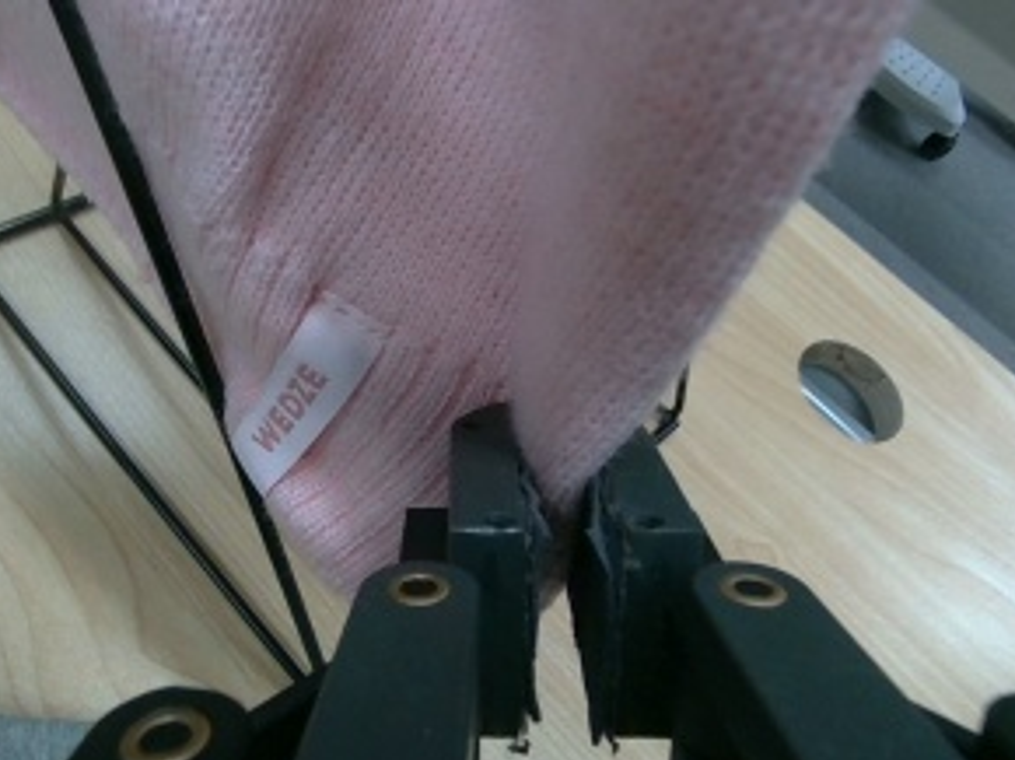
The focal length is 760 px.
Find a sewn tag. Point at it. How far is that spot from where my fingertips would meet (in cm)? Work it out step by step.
Where the fingertips would meet: pixel (538, 464), depth ≈ 11.2 cm
Sewn tag: pixel (302, 397), depth ≈ 12.3 cm
Ahead = object depth - fingertip depth = 12.3 - 11.2 = 1.1 cm
Right of the fingertips ≈ -3.7 cm
Down from the fingertips ≈ -1.0 cm
Total distance = √(ahead² + right² + down²) = √(1.1² + (-3.7)² + (-1.0)²) = 4.0 cm
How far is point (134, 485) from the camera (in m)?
0.217
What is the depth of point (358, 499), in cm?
12.8
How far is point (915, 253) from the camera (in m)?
1.373
